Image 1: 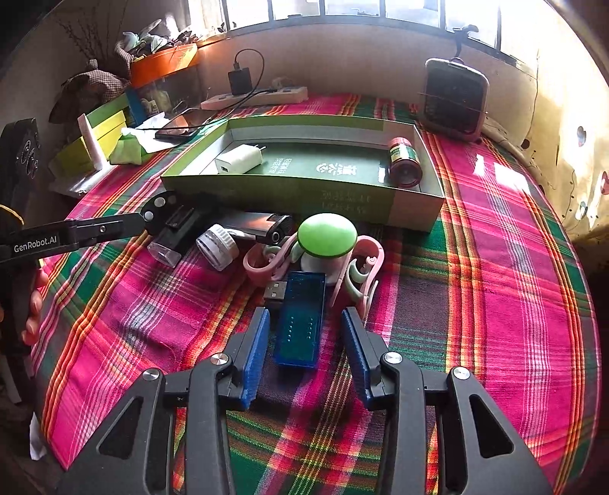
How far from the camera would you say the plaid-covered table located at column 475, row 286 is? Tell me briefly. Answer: Estimated at 13.3 cm.
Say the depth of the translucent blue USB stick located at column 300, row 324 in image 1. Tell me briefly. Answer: About 11.6 cm from the camera.
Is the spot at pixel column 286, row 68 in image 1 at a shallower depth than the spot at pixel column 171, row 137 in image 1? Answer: Nope.
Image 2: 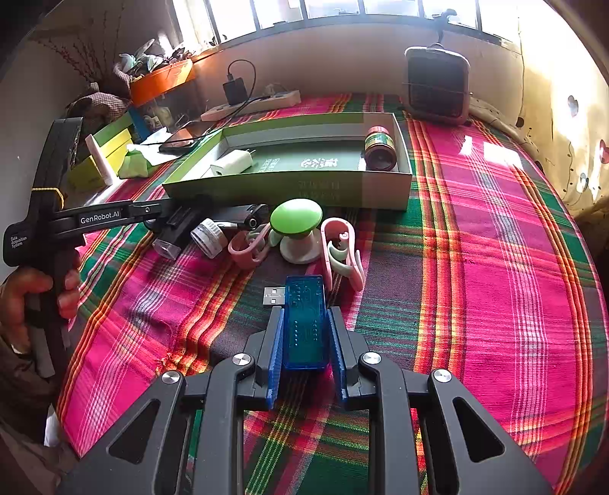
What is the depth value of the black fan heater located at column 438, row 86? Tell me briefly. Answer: About 25.2 cm from the camera.
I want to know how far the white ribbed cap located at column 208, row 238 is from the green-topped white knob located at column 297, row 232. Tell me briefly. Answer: Straight line: 7.2 cm.
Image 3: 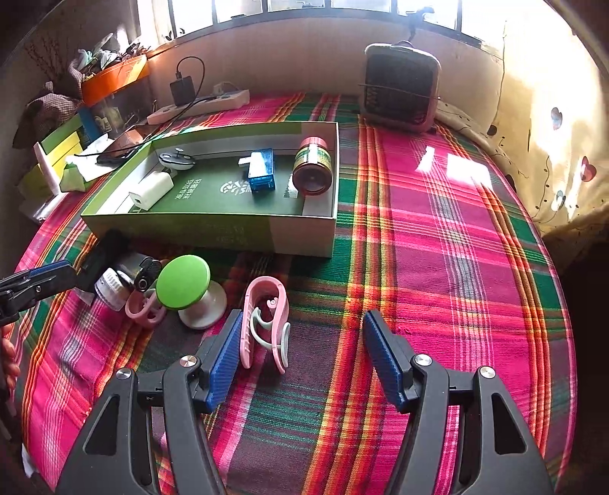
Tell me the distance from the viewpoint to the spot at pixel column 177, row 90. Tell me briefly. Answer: Somewhere near 37.5 cm.
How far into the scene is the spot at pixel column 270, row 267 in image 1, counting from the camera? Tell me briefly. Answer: About 13.4 cm.
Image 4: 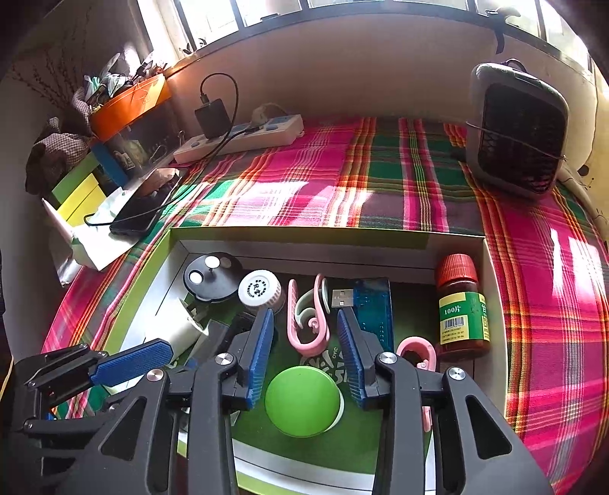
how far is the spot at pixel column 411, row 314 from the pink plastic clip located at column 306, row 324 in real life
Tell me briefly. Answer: 6.5 cm
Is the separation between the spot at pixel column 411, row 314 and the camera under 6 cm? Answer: Nope.
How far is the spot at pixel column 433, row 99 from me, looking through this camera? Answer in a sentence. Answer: The depth is 27.9 cm.
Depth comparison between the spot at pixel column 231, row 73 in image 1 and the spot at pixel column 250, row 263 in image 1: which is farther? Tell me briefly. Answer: Farther: the spot at pixel column 231, row 73 in image 1
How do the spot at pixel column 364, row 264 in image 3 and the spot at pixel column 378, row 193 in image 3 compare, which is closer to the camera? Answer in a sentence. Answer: The nearer one is the spot at pixel column 364, row 264 in image 3.
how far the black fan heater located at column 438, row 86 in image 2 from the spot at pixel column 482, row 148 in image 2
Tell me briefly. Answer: Around 12.3 cm.
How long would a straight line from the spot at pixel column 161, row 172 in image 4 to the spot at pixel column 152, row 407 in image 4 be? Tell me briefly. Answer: Close to 39.7 cm.
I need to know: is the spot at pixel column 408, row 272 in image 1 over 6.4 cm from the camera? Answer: Yep.
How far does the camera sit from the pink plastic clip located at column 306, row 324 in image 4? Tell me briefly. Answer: Somewhere near 13.3 cm.
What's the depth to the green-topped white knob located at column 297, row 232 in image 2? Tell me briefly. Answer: Depth: 13.8 cm.
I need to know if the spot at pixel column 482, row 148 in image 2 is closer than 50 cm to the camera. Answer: Yep.
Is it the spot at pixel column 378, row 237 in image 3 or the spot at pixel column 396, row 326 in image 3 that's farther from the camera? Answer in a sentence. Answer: The spot at pixel column 378, row 237 in image 3, it's more distant.
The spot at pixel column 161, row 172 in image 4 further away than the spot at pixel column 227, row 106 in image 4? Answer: Nope.
